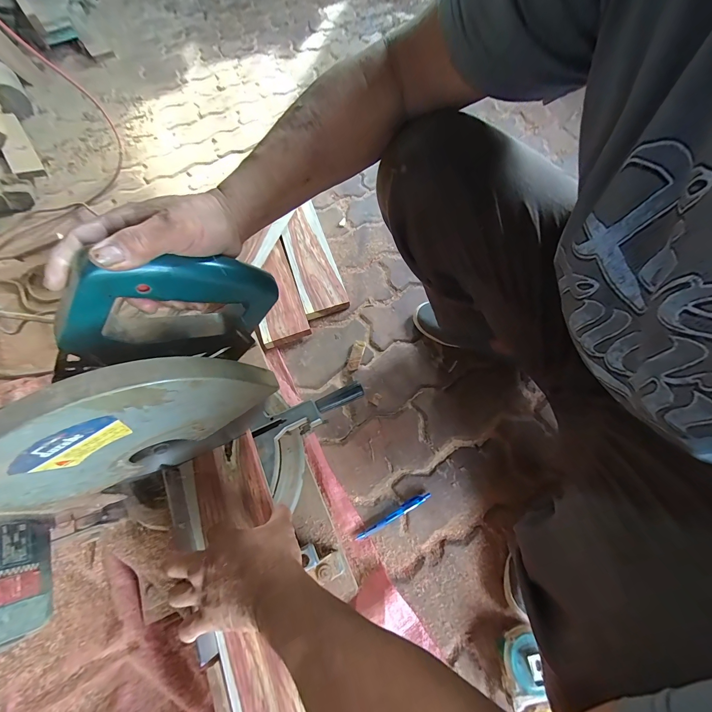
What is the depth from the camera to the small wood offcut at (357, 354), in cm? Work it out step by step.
Edges: (360, 340), (350, 372)
Physical size across the line of sight: about 6.8 cm
Size in the image = sqrt((360 - 350)^2 + (372 - 340)^2) = 34 px
Focal length: about 310 px
Distance = focal length * physical size / size in the image = 310 * 6.8 / 34 = 62.0 cm
